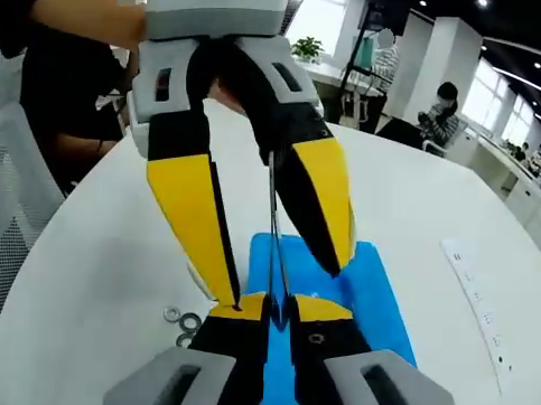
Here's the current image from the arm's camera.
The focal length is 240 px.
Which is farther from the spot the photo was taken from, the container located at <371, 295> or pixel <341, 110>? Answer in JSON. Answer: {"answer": "pixel <341, 110>"}
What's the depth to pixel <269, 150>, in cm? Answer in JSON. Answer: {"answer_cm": 9.5}
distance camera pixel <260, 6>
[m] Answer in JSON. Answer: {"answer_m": 0.090}
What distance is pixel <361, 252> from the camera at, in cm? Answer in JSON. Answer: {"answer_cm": 21.7}
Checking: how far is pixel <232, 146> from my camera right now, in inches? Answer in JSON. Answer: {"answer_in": 16.6}
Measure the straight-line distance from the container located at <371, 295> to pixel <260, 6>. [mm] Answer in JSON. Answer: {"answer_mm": 238}
